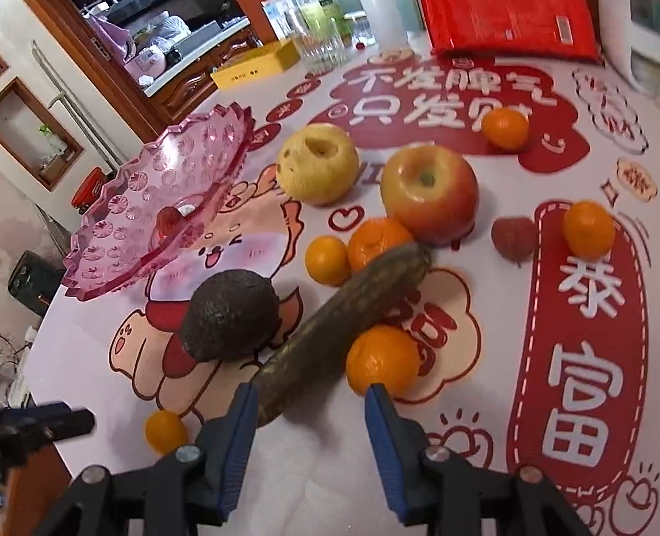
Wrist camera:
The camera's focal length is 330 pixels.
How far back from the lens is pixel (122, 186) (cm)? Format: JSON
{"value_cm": 37.5}
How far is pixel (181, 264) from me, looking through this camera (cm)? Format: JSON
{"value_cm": 30.7}
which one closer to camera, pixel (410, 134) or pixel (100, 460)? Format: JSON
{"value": "pixel (100, 460)"}
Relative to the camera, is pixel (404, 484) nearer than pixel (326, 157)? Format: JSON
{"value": true}
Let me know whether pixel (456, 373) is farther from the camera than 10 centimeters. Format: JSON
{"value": true}
